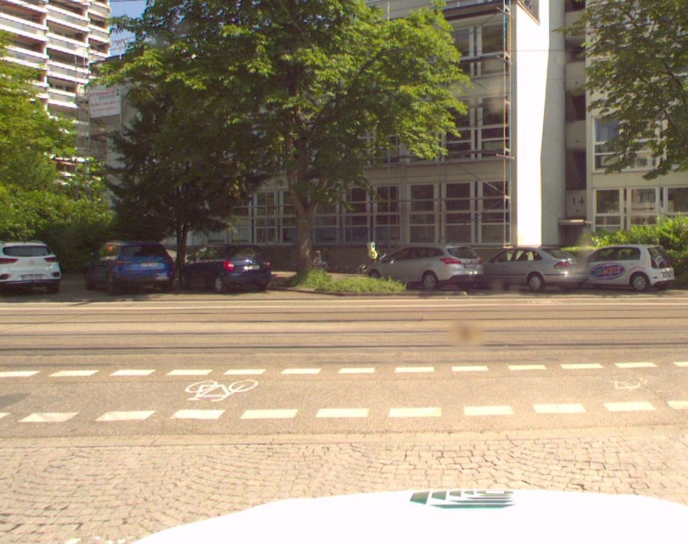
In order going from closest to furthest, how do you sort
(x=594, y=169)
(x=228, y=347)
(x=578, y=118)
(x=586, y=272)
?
1. (x=228, y=347)
2. (x=586, y=272)
3. (x=594, y=169)
4. (x=578, y=118)

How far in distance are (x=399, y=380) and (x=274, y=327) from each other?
4.87 metres

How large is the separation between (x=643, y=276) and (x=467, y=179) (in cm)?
1120

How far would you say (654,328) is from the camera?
34.1 feet

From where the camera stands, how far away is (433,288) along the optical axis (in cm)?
1926

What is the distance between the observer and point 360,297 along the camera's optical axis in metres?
18.2

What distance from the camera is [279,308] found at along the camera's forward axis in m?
15.5

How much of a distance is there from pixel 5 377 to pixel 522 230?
22.3m

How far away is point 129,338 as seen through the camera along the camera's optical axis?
1117 cm

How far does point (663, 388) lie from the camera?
6.42m

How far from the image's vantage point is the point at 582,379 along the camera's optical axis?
7110mm

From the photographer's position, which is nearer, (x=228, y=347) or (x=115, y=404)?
(x=115, y=404)

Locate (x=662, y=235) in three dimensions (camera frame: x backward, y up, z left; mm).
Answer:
(-24686, 1467, -13394)

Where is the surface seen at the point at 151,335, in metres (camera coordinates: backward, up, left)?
(-11.52, -1.04, 3.11)

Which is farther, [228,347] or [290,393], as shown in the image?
[228,347]

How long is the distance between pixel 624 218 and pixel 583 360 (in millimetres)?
25520

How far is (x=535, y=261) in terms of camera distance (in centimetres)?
1906

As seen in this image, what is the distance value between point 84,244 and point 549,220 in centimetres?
2077

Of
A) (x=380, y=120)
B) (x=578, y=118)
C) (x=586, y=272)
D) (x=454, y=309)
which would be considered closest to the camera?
(x=454, y=309)

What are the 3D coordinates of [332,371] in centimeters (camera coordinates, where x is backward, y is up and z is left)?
(-804, -121, 6)

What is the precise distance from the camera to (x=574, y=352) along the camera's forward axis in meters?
8.52

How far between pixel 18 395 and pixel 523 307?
33.0 feet

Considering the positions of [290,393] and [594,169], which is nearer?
[290,393]
